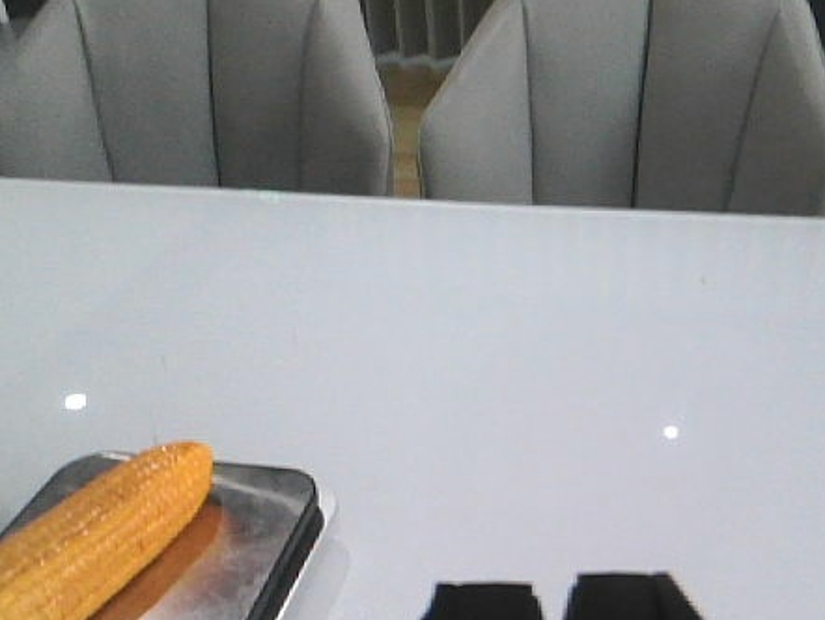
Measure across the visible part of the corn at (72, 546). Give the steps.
Physical size ~ 4.3 cm
Edge pixels: (43, 514), (112, 592)
Size in pixels = sqrt((112 - 43)**2 + (592 - 514)**2) = 104 px
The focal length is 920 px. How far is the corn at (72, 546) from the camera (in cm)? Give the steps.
Depth = focal length * physical size / size in pixels = 920 * 4.3 / 104 = 38.0 cm
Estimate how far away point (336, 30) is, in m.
1.061
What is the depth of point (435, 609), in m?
0.110
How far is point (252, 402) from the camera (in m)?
0.588
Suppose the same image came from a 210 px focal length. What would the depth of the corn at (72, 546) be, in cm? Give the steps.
Depth = focal length * physical size / size in pixels = 210 * 4.3 / 104 = 8.7 cm
